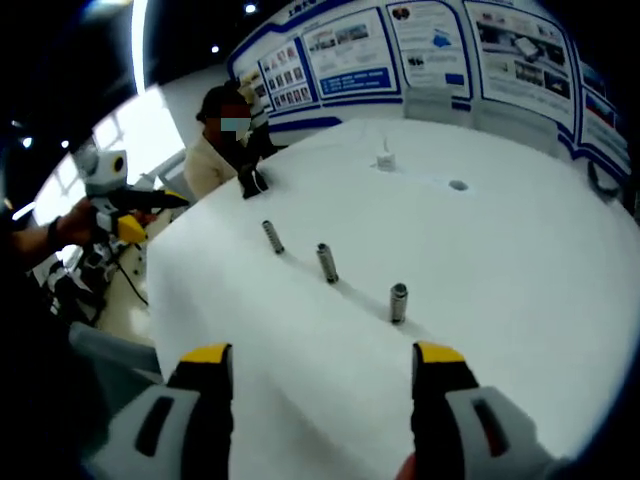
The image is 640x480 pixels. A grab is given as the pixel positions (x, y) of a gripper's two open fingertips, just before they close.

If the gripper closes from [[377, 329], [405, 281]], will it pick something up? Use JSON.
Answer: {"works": true}

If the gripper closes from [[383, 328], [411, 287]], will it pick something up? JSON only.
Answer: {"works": true}

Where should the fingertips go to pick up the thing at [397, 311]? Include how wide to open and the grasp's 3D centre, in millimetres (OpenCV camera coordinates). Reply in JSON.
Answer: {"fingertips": [[389, 296], [406, 315]], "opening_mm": 27, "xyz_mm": [70, 55, 184]}

